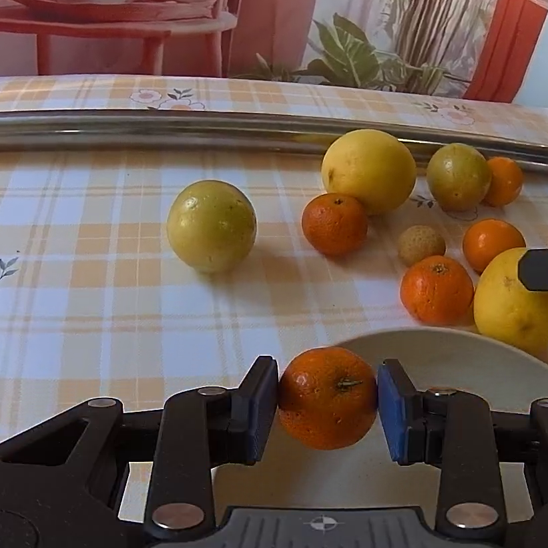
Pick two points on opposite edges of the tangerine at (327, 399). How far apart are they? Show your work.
Real size ≈ 3.1 cm
Edges: (327, 347), (327, 450)
Apparent size = 450 - 347 = 103 px
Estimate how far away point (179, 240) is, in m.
0.24
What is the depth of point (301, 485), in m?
0.18
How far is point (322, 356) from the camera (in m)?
0.14
